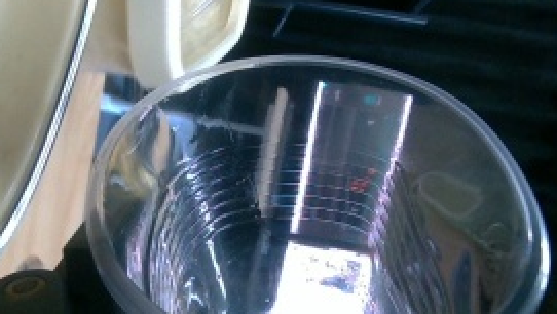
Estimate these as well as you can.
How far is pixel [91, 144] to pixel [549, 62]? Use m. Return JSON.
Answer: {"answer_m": 2.16}
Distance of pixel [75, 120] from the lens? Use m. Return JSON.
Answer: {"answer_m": 0.38}
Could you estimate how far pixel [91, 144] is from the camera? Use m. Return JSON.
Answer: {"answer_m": 0.42}
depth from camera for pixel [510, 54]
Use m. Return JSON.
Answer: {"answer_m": 2.08}
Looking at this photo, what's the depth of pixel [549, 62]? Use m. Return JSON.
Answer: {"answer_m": 2.07}
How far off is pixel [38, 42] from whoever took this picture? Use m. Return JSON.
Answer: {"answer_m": 0.12}
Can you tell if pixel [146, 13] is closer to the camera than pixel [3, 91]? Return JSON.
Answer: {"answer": false}
